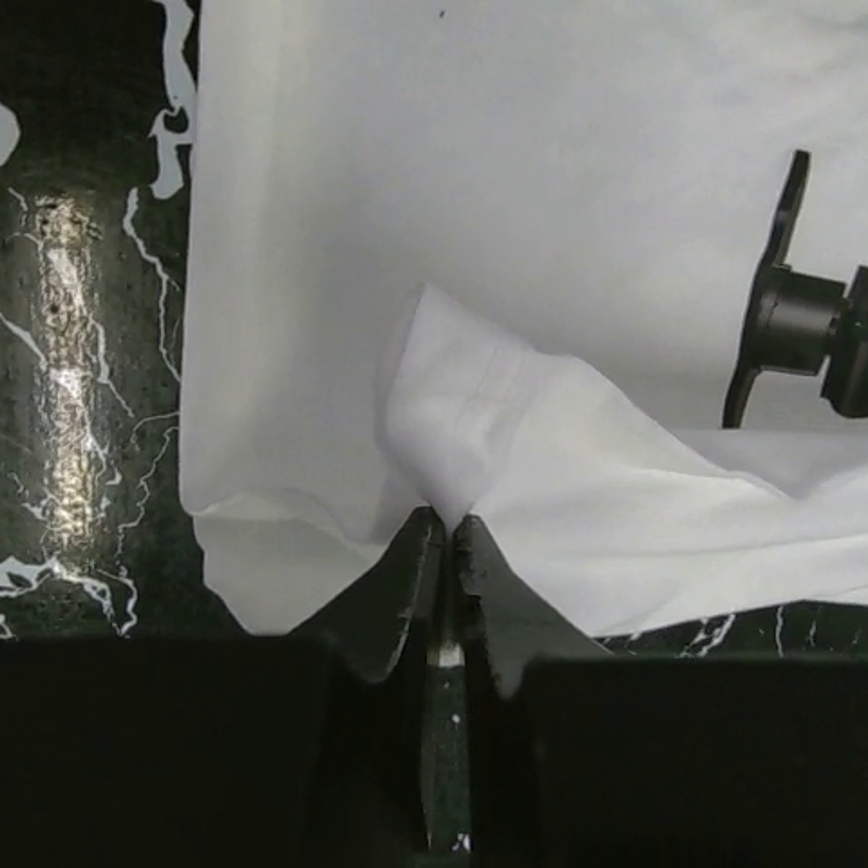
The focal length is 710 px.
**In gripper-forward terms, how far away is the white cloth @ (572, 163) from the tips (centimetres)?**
approx. 13.6 cm

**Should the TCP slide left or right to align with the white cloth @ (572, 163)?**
right

